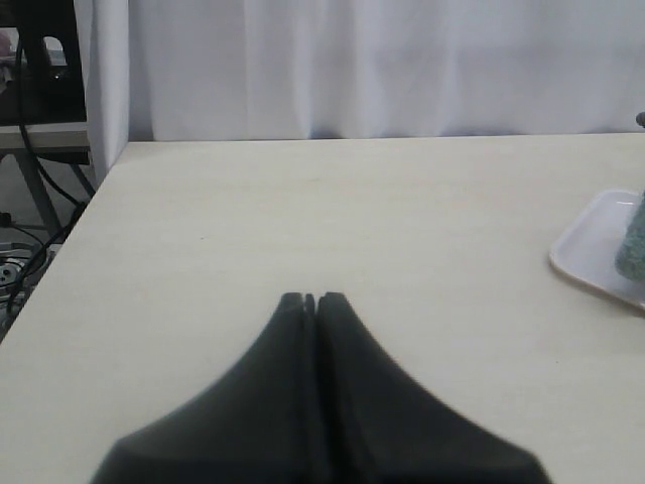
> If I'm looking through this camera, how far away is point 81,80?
0.738 meters
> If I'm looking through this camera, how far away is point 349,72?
0.652 meters
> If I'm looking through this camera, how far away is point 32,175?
1.347 meters
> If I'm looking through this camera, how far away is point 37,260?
1.153 meters
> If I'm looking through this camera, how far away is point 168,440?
0.056 meters
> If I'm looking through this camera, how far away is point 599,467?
0.300 meters
